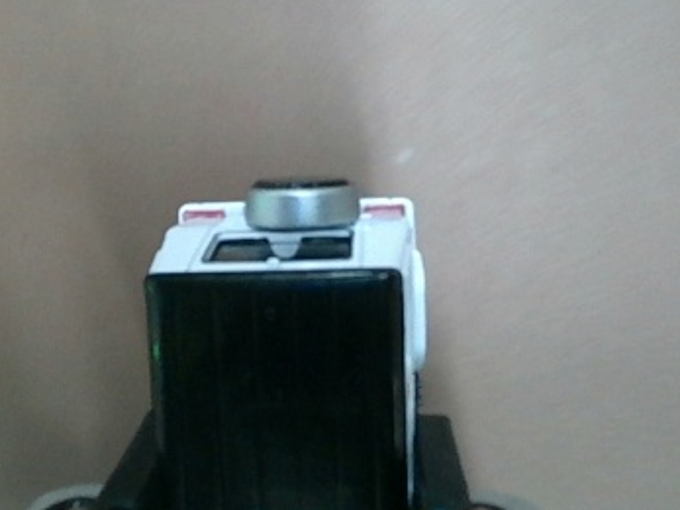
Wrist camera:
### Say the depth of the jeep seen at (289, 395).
130 millimeters

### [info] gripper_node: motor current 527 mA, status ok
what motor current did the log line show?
527 mA

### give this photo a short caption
boxy white and black object up close

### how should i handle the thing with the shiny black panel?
hold it gently by its sides so you don't scratch or smudge the glossy panel.

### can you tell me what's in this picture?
a boxy white object with a glossy black panel and a round silver piece at one end, which looks like a toy vehicle, sits in front of a plain brownish surface.

